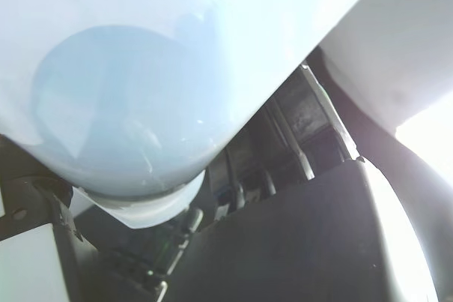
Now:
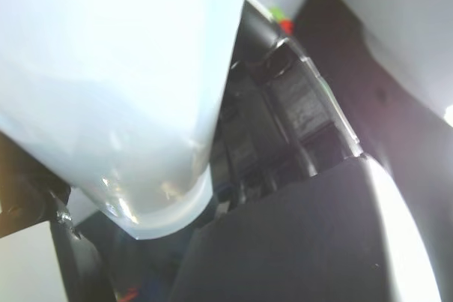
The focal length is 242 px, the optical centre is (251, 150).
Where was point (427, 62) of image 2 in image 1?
[377, 85]
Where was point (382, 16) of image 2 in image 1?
[337, 43]
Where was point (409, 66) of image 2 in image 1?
[362, 88]
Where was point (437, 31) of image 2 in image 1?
[384, 58]
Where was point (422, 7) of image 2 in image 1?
[370, 37]
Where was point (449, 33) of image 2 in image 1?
[394, 60]
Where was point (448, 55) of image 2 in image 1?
[394, 79]
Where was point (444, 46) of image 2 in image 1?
[390, 72]
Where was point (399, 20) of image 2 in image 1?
[351, 47]
